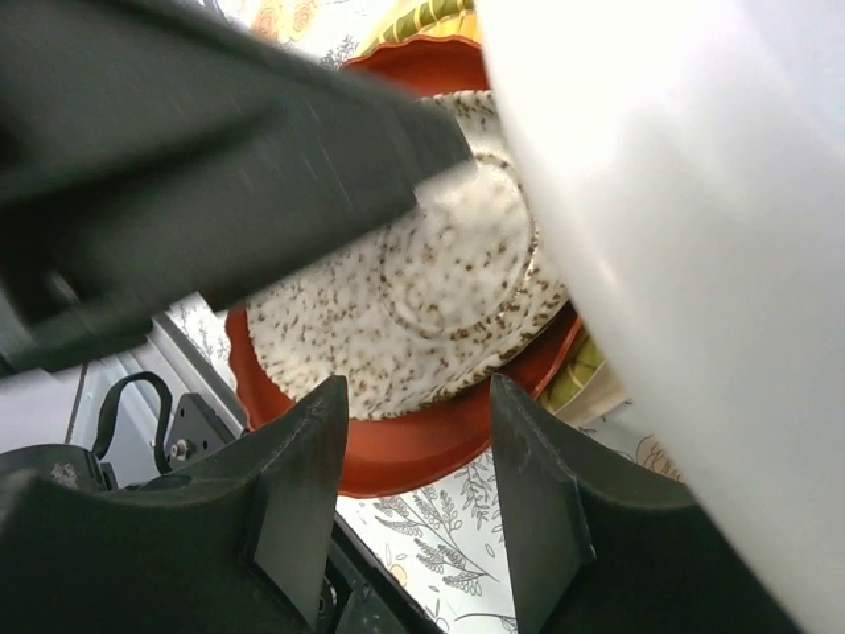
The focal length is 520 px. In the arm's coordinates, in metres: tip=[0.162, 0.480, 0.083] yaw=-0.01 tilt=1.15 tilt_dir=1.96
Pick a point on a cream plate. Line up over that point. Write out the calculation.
Cream plate: at (424, 307)
Where the gripper would land: (460, 389)
Offset right in the image: about -0.019 m
Offset up in the image: about 0.029 m
Image right, in the arm's axes = (cos(yaw), sin(yaw)) = (cos(-0.01), sin(-0.01)) = (1.000, -0.010)
Image up, in the arm's axes = (-sin(yaw), cos(yaw)) = (0.010, 1.000)
Move = offset right * image right + offset up * image up = -0.019 * (1.000, -0.010) + 0.029 * (0.010, 1.000) = (-0.019, 0.029) m
Goal = tip + move = (0.162, 0.480) + (-0.019, 0.029) = (0.143, 0.509) m
Distance to move = sqrt((-0.019)^2 + 0.029^2) = 0.035 m
Already lined up (within 0.02 m)? 0.035 >= 0.02, so no
